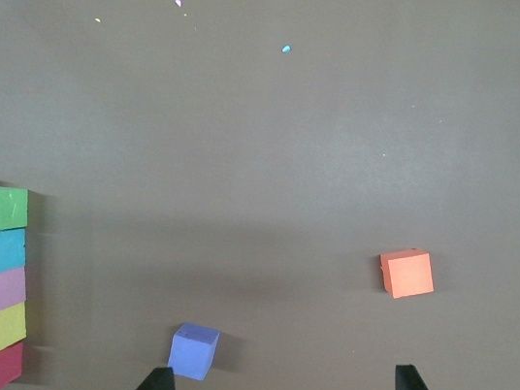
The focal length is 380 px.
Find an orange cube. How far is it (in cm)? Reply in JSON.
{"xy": [406, 269], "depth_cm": 55.2}
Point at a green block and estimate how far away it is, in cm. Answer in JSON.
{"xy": [12, 199], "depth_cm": 56.8}
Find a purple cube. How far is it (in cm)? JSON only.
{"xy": [195, 341], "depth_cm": 56.8}
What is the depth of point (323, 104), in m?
0.581
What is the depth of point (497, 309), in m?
0.620
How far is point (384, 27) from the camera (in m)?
0.568
